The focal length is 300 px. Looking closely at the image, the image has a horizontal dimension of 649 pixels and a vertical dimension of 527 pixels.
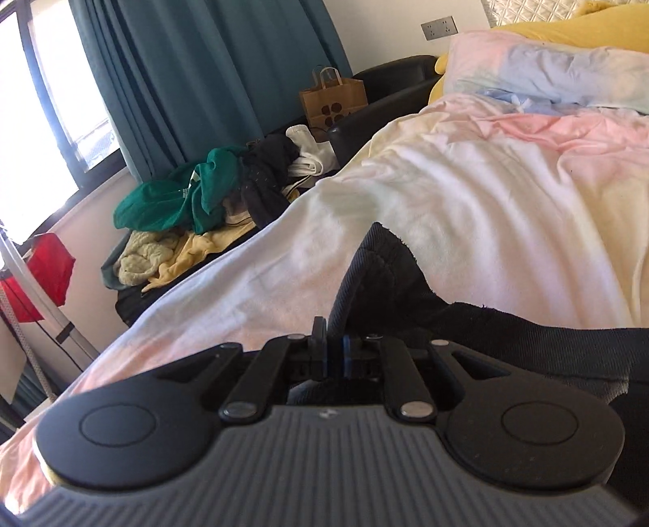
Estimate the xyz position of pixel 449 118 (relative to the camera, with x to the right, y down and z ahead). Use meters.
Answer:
(0.196, -0.222, 0.437)

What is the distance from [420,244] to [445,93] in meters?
0.635

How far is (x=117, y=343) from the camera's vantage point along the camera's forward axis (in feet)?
0.862

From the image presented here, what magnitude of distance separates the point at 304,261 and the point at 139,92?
1.266 metres

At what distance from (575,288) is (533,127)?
32.5 cm

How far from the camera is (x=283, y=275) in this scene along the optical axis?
267 mm

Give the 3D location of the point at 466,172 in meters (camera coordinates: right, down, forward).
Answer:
(0.155, -0.092, 0.313)

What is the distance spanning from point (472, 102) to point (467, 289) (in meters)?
0.430

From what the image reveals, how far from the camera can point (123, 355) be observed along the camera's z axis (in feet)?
0.804

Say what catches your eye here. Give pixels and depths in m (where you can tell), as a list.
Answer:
- bedsheet [466, 194]: 0.278 m
- black garment [506, 340]

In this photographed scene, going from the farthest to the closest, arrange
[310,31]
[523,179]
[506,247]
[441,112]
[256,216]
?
[310,31] > [256,216] > [441,112] > [523,179] > [506,247]

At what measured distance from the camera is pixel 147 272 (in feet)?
3.040

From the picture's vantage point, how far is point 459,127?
407 millimetres

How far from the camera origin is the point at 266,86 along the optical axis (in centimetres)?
131.2

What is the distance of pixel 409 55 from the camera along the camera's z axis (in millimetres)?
1207

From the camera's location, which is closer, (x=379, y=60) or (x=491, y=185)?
(x=491, y=185)

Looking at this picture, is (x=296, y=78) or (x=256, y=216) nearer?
(x=256, y=216)

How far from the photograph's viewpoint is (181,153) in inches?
46.15
